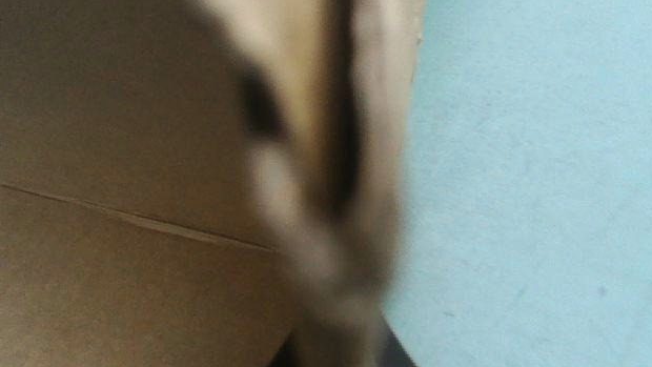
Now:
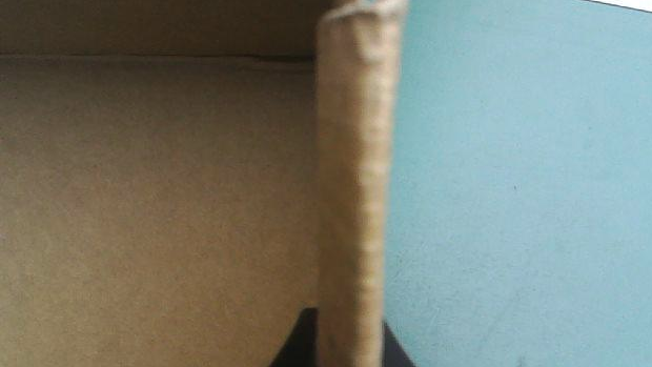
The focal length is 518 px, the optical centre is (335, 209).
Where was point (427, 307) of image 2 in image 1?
[526, 168]
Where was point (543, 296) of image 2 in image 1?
out of view
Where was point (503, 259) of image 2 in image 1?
[645, 111]
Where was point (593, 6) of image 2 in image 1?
out of view
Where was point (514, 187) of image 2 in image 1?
out of view
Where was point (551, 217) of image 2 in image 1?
out of view
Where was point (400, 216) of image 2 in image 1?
[493, 43]
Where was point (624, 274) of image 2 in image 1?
out of view
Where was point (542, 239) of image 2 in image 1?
out of view
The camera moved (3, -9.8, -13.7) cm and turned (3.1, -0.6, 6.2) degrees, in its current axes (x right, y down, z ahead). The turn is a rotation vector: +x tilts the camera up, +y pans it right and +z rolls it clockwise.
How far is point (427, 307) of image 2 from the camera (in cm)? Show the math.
Match in image 1: (526, 168)
Lens distortion: small
Corrected for the turn = (526, 168) rotated by (-3.1, 0.6, -6.2) degrees = (527, 175)
Disparity in y = 175 − 307 = -132 px
Pixels from centre = 175 − 209 = -34 px
Depth = (focal length × move down − pixels from centre × move ahead) ÷ disparity = (518 × (-9.8) − (-34) × (-13.7)) ÷ (-132) = (-5076.4 − 465.8) ÷ (-132) = -5542.2 ÷ (-132) = 42.0 cm
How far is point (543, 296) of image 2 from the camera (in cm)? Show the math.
Match in image 1: out of view, so can't triangulate
Depth ≈ 41.4 cm
